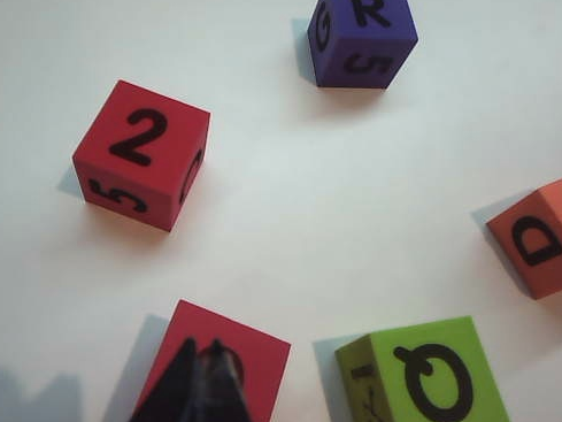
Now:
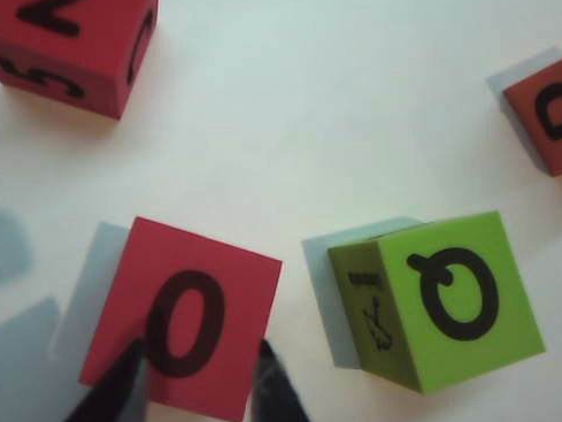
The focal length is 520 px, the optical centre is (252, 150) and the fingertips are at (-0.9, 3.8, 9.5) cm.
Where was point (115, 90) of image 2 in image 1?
[170, 206]
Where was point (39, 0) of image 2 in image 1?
[125, 140]
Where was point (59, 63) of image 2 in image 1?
[133, 184]
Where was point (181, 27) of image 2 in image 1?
[223, 163]
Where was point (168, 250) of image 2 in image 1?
[202, 328]
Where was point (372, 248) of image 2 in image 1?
[366, 341]
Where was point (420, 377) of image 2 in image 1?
out of view
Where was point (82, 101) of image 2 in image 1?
[144, 216]
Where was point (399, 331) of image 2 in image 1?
[388, 415]
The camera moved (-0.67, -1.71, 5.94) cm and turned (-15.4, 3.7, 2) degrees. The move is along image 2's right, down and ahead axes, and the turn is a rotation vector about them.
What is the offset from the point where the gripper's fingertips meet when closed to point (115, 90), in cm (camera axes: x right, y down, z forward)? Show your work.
Match in image 1: (170, 206)
Lens distortion: small
With the camera's turn undone = (170, 206) rotated by (15.4, -3.7, -2) degrees = (134, 69)
Parallax in y = 69 − 90 = -21 px
Pixels from centre = 69 − 150 = -81 px
Depth = (focal length × move down − pixels from centre × move ahead) / parallax = (520 × (-1.71) − (-81) × 5.94) / (-21) = (-889.2 − (-481.14)) / (-21) = -408.06 / (-21) = 19.4 cm
Right of the camera = (x − centre x) × depth / focal length = (115 − 252) × 19.4 / 520 = -5.1 cm
Down from the camera = (y − centre y) × depth / focal length = (90 − 150) × 19.4 / 520 = -2.2 cm
From the fingertips = (right, down, depth) − fingertips = (-5.1, -2.2, 19.4) − (-0.9, 3.8, 9.5) = (-4.2, -6.0, 9.9) cm
Between the fingers? no
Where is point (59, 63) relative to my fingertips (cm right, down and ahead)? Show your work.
Match in image 1: (133, 184)
Lens distortion: small
With the camera's turn undone = (133, 184) rotated by (15.4, -3.7, -2) degrees = (93, 47)
Parallax in x = 93 − 59 = 34 px
Pixels from centre = 93 − 252 = -159 px
Depth = (focal length × move right − pixels from centre × move ahead) / parallax = (520 × (-0.67) − (-159) × 5.94) / 34 = (-348.4 − (-944.46)) / 34 = 596.06 / 34 = 17.5 cm
Right of the camera = (x − centre x) × depth / focal length = (59 − 252) × 17.5 / 520 = -6.5 cm
Down from the camera = (y − centre y) × depth / focal length = (63 − 150) × 17.5 / 520 = -2.9 cm
From the fingertips = (right, down, depth) − fingertips = (-6.5, -2.9, 17.5) − (-0.9, 3.8, 9.5) = (-5.6, -6.7, 8.0) cm
Between the fingers? no
